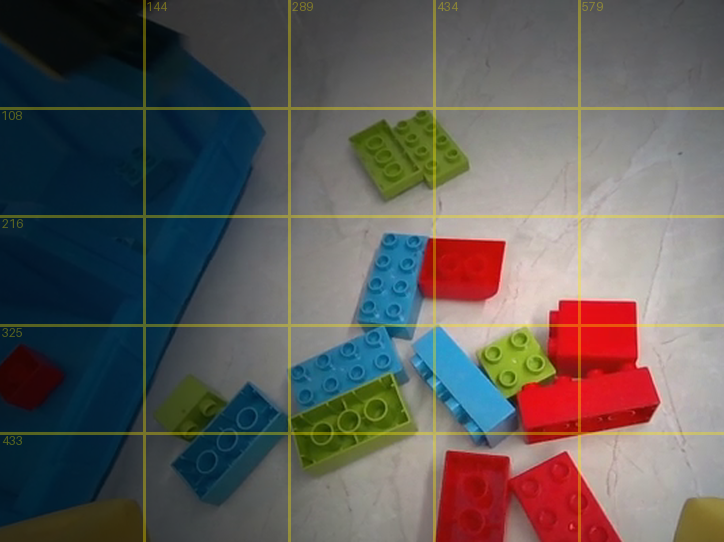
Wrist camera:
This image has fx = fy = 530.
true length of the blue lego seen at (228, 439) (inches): 2.5
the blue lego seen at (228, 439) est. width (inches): 1.4
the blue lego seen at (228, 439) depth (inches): 12.0
